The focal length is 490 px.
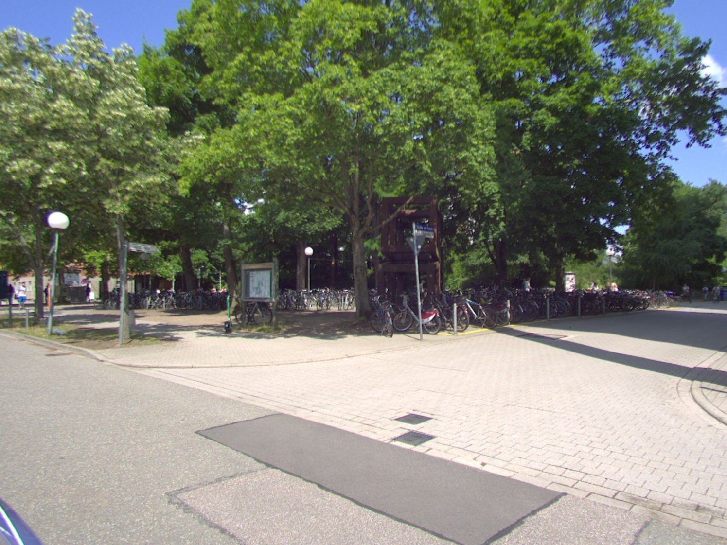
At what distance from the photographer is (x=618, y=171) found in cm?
1845

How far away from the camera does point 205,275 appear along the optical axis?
5113 centimetres

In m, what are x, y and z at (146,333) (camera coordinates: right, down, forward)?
(-7.49, 2.07, 17.23)

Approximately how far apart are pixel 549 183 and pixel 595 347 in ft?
26.6

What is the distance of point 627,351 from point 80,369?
11.8 meters

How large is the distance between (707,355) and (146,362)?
12027mm

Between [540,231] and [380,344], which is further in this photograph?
[540,231]

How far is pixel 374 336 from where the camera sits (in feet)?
46.9

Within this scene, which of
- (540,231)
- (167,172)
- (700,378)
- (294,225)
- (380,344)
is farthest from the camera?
(294,225)

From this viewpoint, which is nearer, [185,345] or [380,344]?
[380,344]

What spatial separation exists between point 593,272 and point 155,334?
4620 centimetres

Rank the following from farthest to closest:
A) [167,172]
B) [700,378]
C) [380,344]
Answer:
[167,172]
[380,344]
[700,378]

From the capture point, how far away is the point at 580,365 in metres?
8.84

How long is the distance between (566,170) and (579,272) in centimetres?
3617

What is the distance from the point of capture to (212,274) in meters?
52.6

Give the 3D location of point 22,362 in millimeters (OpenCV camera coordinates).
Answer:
(-7734, 1986, 11460)

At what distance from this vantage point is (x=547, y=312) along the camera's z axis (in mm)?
18261

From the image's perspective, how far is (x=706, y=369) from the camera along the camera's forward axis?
8.12 meters

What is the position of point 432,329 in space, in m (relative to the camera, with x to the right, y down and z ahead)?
(1.90, 1.51, 13.25)

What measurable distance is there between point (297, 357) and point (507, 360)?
4563 mm

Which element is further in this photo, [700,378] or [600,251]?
[600,251]

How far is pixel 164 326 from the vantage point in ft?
66.8

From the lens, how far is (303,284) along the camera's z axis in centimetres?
4095
